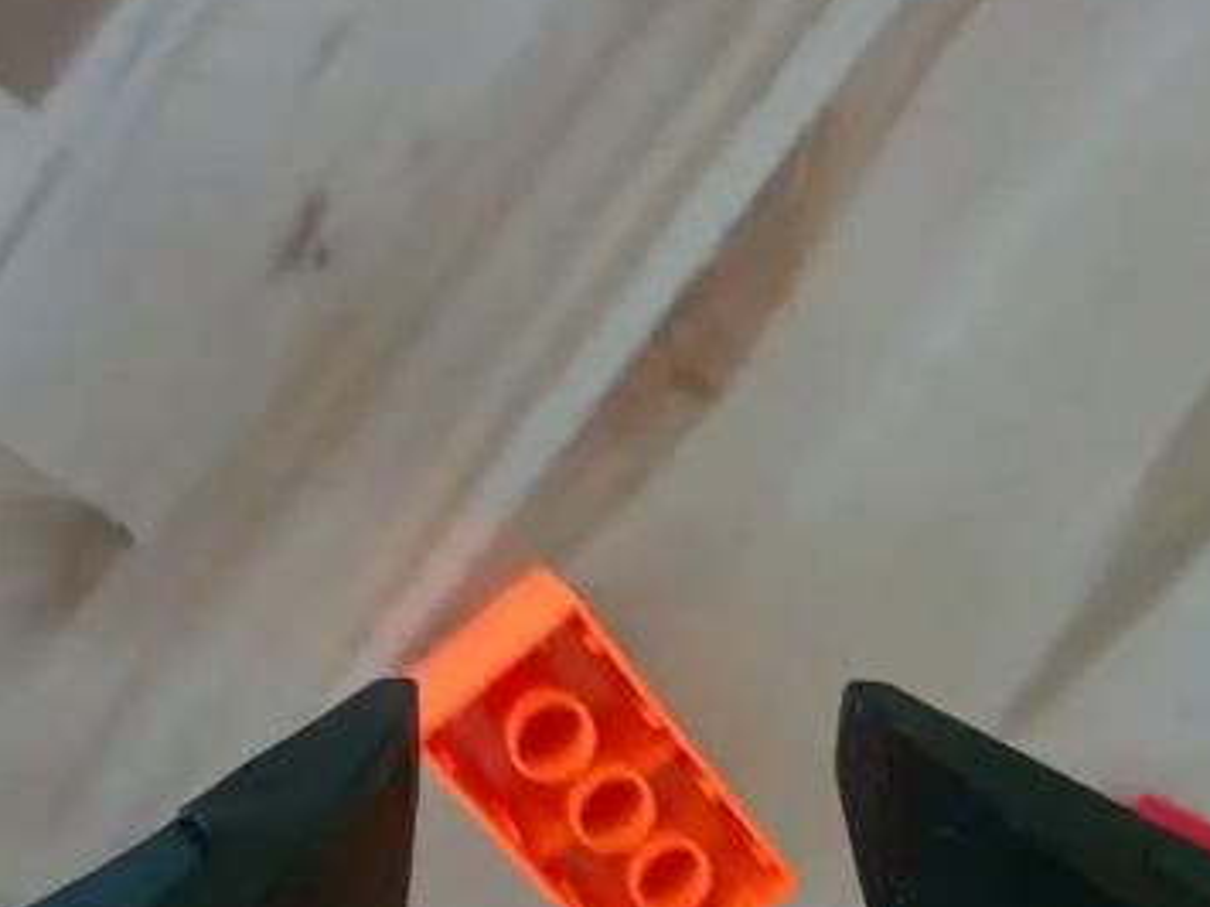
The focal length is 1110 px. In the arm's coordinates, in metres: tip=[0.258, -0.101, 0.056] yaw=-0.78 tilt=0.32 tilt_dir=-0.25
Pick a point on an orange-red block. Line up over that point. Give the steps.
Orange-red block: at (564, 758)
Where the gripper would land: (508, 604)
Offset right in the image ~ 0.007 m
Offset up in the image ~ -0.023 m
Image right, in the arm's axes = (cos(yaw), sin(yaw)) = (cos(-0.78), sin(-0.78)) = (0.711, -0.703)
Image up, in the arm's axes = (-sin(yaw), cos(yaw)) = (0.703, 0.711)
Move = offset right * image right + offset up * image up = 0.007 * (0.711, -0.703) + (-0.023) * (0.703, 0.711) = (-0.011, -0.021) m
New position = tip + move = (0.258, -0.101) + (-0.011, -0.021) = (0.247, -0.122) m
Length of the move = sqrt((-0.011)**2 + (-0.021)**2) = 0.024 m
Already lined up (within 0.02 m)? 0.024 >= 0.02, so no
